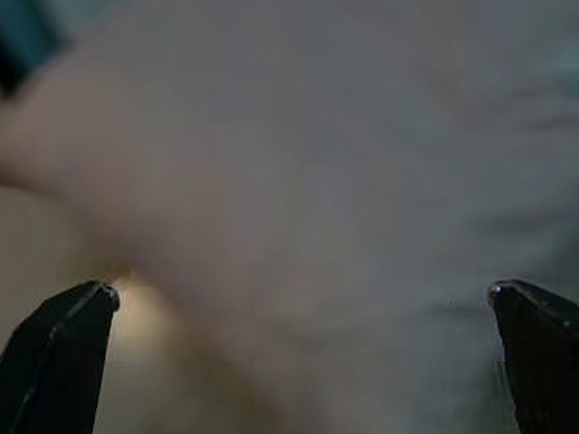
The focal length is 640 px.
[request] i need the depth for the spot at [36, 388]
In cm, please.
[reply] 7.5cm
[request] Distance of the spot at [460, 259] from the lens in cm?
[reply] 29.8cm
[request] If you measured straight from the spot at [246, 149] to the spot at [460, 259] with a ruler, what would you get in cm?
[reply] 12.9cm
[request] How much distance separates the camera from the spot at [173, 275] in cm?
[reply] 34.1cm
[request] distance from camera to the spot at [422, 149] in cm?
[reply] 32.8cm
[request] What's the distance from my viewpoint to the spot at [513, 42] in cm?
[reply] 34.8cm
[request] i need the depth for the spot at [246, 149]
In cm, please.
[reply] 35.0cm
